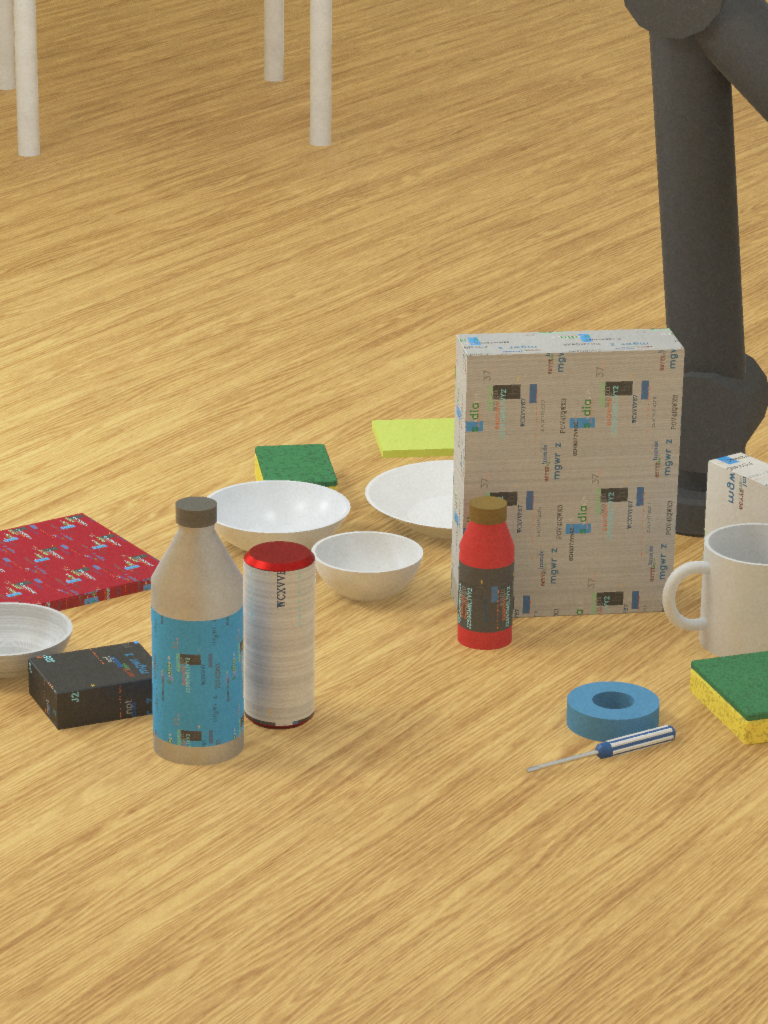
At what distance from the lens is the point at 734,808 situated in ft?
7.040

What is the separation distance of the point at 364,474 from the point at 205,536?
2.069 ft

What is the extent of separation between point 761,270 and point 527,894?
1.532 m

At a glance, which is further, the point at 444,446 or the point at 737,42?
the point at 444,446

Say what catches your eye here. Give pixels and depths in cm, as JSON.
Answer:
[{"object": "tile", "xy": [414, 437], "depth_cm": 285.3}, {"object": "can", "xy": [279, 635], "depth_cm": 222.7}]

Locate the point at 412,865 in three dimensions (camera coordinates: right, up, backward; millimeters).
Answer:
(19, -241, -2058)

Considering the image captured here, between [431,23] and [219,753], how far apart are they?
264.5 cm

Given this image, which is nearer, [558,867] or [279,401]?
[558,867]

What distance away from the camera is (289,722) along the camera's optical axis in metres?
2.254

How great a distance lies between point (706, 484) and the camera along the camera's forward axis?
2643 millimetres

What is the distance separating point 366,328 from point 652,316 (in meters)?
0.313

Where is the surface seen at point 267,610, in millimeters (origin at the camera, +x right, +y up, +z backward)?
(-86, -73, -2222)

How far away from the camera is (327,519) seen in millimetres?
2627

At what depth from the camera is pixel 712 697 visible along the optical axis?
2.289 metres

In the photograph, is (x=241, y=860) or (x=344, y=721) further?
(x=344, y=721)

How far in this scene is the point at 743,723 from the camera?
223.9 cm

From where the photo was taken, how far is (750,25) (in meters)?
2.486

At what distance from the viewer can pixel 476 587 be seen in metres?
2.386
